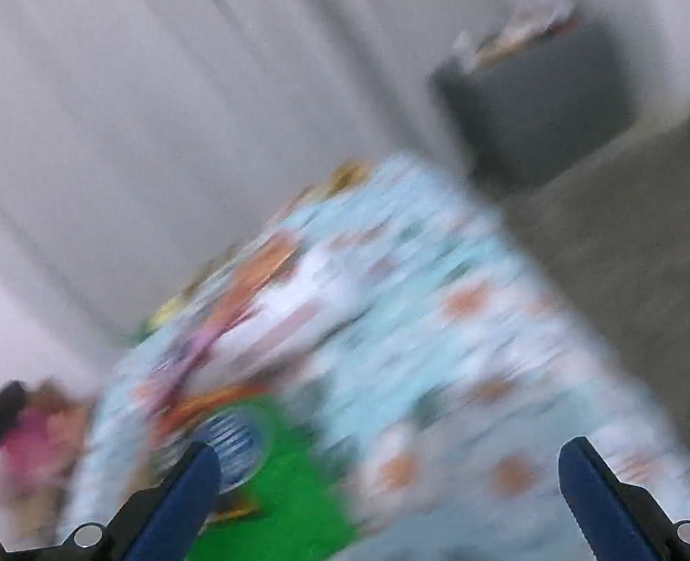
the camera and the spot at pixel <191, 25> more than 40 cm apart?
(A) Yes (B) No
(A) Yes
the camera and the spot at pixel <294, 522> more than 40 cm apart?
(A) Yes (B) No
(B) No
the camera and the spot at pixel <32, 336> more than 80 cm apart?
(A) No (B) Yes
(B) Yes
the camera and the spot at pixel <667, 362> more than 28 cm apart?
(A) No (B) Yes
(B) Yes
